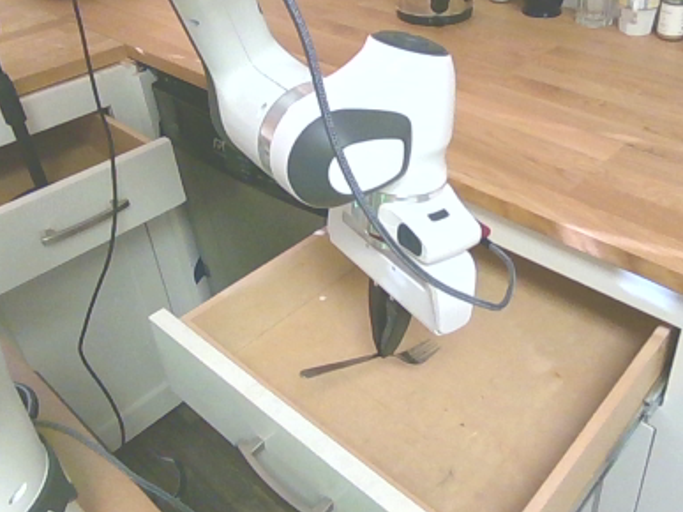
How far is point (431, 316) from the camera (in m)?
0.628
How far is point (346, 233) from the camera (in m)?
0.718
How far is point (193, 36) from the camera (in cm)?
54.6
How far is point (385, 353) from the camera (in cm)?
73.2
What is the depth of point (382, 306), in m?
0.712
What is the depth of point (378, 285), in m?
0.705
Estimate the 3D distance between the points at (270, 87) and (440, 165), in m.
0.163
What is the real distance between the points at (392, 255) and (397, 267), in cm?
1.4
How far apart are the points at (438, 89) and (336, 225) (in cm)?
22.7
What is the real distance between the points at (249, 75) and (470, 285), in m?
0.266
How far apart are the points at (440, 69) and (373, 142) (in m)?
0.090
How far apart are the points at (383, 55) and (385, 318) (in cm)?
28.9
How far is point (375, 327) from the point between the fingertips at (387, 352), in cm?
3.6
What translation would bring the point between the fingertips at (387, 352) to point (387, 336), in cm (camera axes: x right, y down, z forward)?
0.2, -2.4, -3.1
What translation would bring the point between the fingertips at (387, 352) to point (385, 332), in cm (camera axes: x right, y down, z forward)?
0.0, -2.8, -3.0
